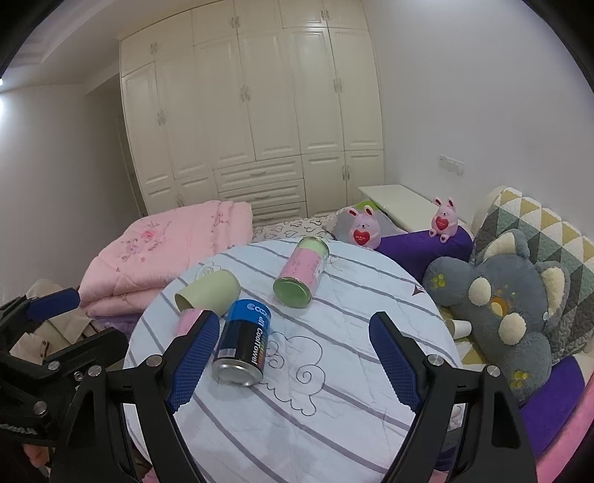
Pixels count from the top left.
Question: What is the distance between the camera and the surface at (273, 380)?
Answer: 0.268 metres

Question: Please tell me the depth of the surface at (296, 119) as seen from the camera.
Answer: 1.717 metres

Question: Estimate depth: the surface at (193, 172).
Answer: 1.858 metres

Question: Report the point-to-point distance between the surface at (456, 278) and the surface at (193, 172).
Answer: 2.083 metres

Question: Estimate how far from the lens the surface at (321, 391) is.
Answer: 0.247 metres

